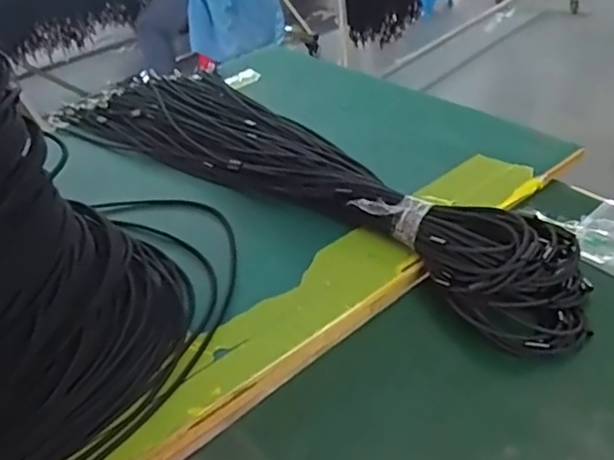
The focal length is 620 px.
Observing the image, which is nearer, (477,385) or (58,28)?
(477,385)

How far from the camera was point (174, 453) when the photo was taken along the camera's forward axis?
448mm

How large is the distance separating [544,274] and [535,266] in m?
0.01

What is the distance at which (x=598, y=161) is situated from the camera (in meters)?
2.11

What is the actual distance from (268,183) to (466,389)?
0.32 meters

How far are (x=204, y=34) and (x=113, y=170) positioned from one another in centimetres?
171.6

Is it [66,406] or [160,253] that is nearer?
[66,406]

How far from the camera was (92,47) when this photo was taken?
2.47 meters

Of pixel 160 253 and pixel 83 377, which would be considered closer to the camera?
pixel 83 377

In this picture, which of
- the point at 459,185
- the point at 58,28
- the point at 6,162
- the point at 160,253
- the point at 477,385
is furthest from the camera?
the point at 58,28

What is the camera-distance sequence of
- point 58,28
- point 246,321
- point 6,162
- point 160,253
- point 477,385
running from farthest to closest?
1. point 58,28
2. point 160,253
3. point 246,321
4. point 477,385
5. point 6,162

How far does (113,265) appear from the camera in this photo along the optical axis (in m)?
0.52

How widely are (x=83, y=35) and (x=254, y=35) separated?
25.00 inches

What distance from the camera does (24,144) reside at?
1.460 ft

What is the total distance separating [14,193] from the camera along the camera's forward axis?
0.43 meters

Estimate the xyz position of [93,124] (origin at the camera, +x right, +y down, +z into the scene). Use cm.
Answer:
(-29.1, -14.4, 86.5)

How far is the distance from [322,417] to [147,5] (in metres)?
2.32

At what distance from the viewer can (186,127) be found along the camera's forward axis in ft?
2.62

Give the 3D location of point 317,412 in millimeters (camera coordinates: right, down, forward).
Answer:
(8, 140, 479)

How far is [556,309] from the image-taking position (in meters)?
0.50

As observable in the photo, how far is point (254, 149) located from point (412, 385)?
1.156ft

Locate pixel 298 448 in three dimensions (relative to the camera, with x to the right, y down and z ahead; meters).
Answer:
(-0.006, 0.159, 0.455)

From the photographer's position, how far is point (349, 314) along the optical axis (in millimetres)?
531
